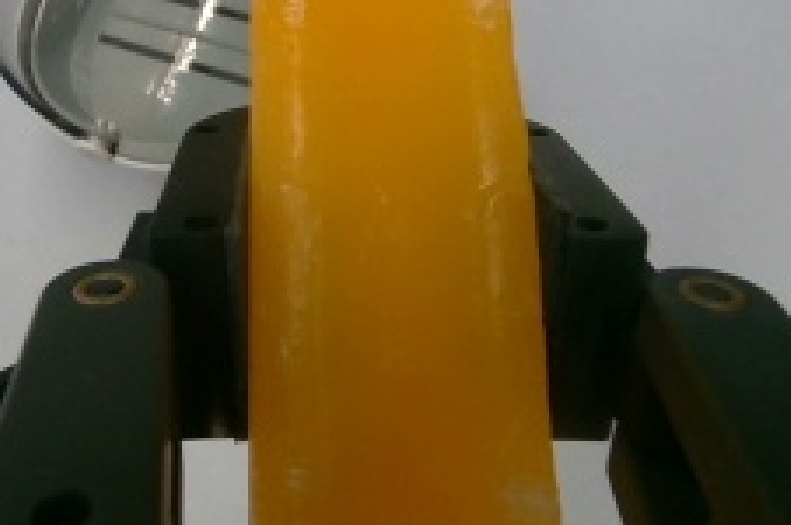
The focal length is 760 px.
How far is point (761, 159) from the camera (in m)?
0.22
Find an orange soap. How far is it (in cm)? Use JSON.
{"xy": [400, 442], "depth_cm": 7.9}
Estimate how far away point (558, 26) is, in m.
0.23
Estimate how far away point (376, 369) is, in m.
0.08
